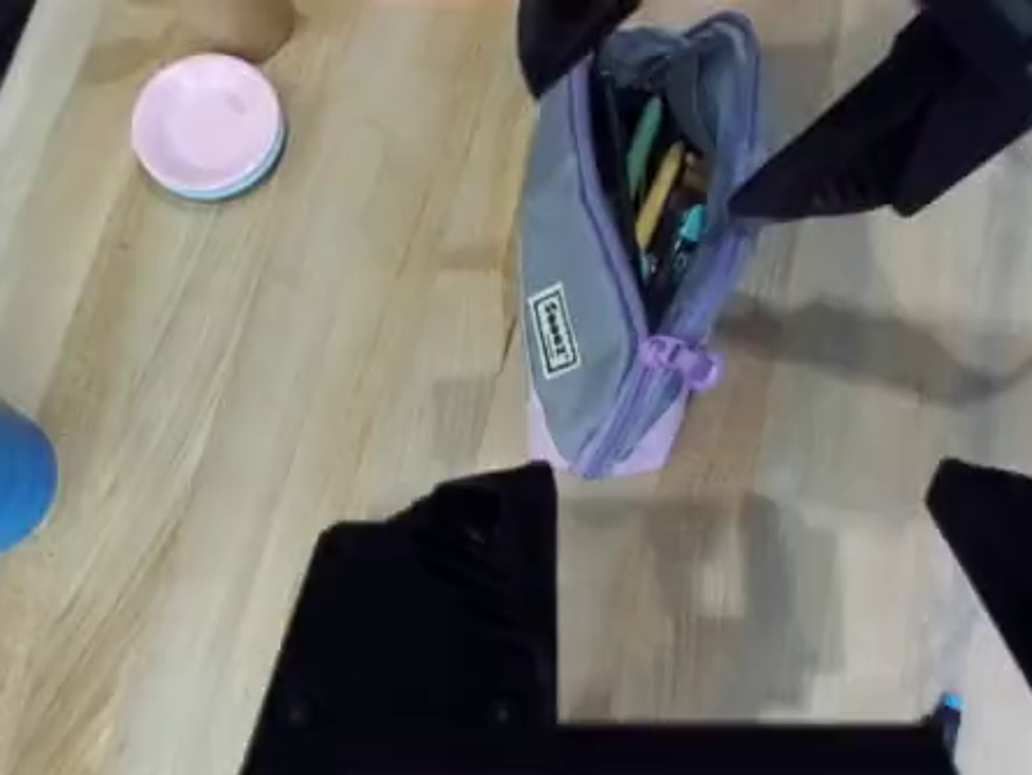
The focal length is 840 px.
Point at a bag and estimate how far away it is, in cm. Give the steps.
Pixel: (622, 360)
Opposite edges: (522, 244), (752, 244)
Span in the image = 752 - 522 = 230 px
Real span ≈ 10.4 cm
Depth = focal length * real span / span in the image = 840 * 10.4 / 230 = 38.0 cm
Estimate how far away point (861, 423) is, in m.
0.426
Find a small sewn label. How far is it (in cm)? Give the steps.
Pixel: (546, 302)
Opposite edges: (544, 291), (564, 372)
Span in the image = sqrt((564 - 544)^2 + (372 - 291)^2) = 83 px
Real span ≈ 3.9 cm
Depth = focal length * real span / span in the image = 840 * 3.9 / 83 = 39.5 cm
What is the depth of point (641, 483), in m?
0.422
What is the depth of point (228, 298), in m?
0.448
